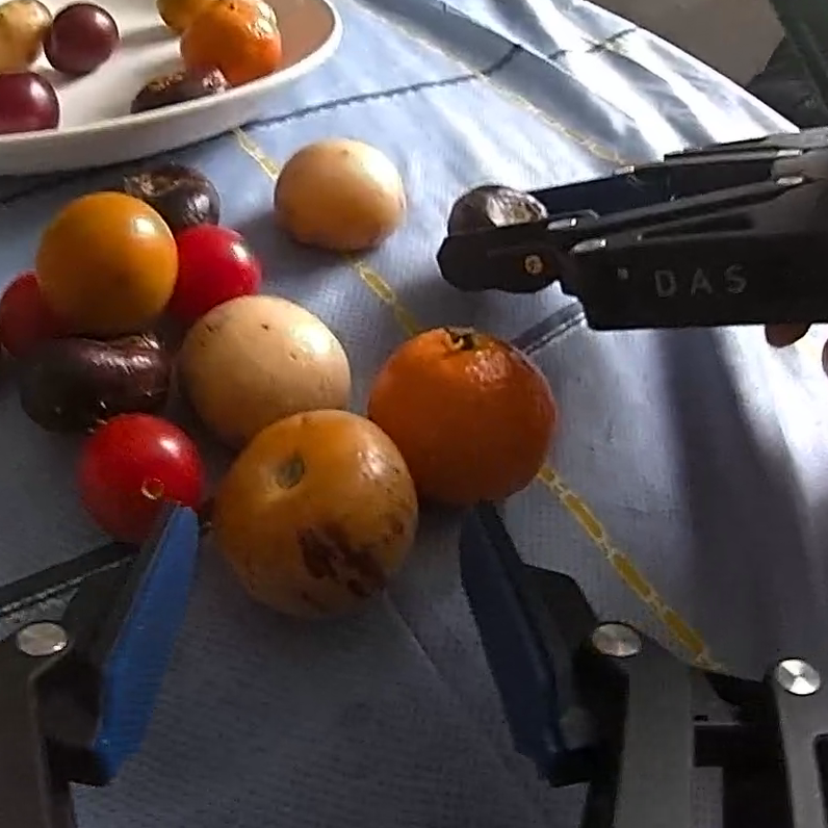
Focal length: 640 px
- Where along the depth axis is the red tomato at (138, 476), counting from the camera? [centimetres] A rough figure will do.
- That's 13 centimetres.
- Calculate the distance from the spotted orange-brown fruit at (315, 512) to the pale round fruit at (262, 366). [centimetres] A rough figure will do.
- It comes to 5 centimetres.
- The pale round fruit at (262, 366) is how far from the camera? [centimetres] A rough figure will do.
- I'd say 15 centimetres.
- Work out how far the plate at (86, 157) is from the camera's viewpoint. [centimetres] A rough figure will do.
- Looks like 22 centimetres.
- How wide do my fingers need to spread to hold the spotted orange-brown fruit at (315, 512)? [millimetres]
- 42 millimetres wide.
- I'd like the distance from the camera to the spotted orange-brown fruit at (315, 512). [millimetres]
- 118 millimetres, roughly.
